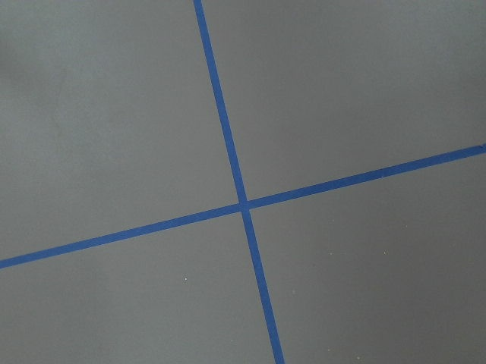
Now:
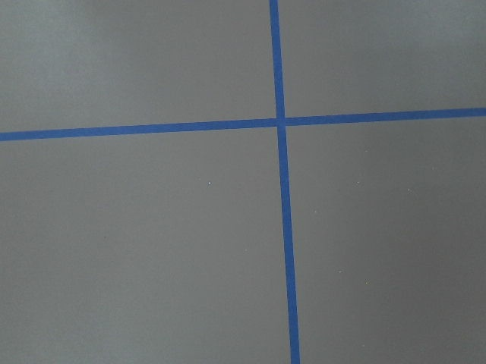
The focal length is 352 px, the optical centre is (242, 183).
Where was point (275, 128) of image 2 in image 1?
[239, 213]
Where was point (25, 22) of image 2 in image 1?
[0, 157]
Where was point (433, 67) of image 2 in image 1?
[386, 123]
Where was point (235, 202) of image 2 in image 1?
[213, 294]
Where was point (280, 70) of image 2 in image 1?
[234, 156]
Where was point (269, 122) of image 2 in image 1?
[232, 208]
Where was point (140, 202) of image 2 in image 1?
[126, 307]
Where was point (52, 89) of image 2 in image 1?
[33, 214]
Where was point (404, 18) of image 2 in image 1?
[346, 80]
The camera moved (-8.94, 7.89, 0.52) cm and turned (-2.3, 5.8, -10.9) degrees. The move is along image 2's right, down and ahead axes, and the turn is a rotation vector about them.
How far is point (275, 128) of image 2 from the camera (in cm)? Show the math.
Match in image 1: (239, 213)
Lens distortion: small
With the camera's turn undone = (239, 213) rotated by (2.3, -5.8, 10.9) degrees = (199, 195)
Disparity in x = 199 - 275 = -76 px
Pixels from centre = 199 - 242 = -43 px
Depth = (focal length * move right - pixels from centre * move ahead) / disparity = (352 * (-8.94) - (-43) * 0.52) / (-76) = (-3146.88 - (-22.36)) / (-76) = -3124.52 / (-76) = 41.1 cm
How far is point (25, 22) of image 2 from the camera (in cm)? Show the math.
Match in image 1: (0, 157)
Lens distortion: small
With the camera's turn undone = (0, 157) rotated by (2.3, -5.8, 10.9) degrees = (-46, 87)
Disparity in x = -46 - 25 = -71 px
Pixels from centre = -46 - 242 = -288 px
Depth = (focal length * move right - pixels from centre * move ahead) / disparity = (352 * (-8.94) - (-288) * 0.52) / (-71) = (-3146.88 - (-149.76)) / (-71) = -2997.12 / (-71) = 42.2 cm
